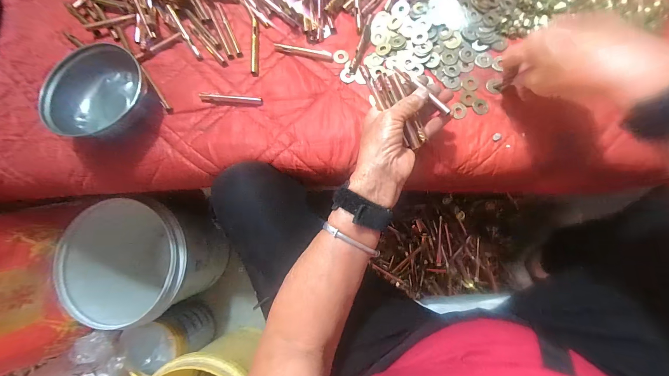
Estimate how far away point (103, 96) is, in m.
0.36
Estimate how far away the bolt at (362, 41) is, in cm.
39.6
